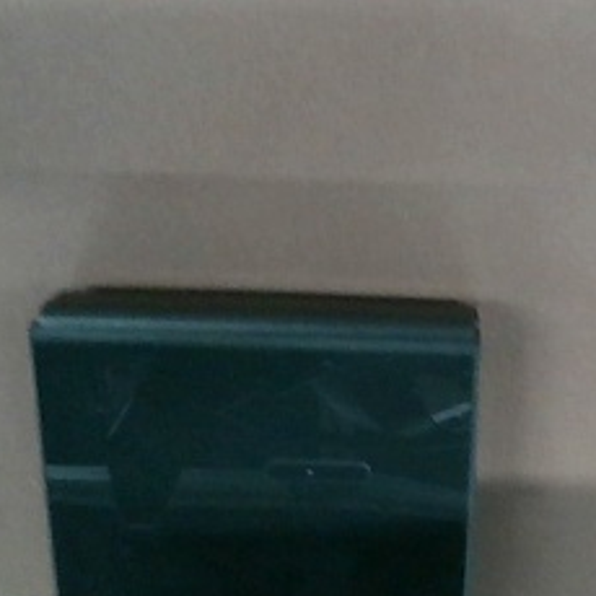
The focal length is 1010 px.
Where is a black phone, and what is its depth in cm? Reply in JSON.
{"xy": [257, 504], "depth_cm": 16.1}
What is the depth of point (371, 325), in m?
0.156
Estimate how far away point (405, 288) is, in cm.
16.8
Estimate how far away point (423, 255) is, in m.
0.166
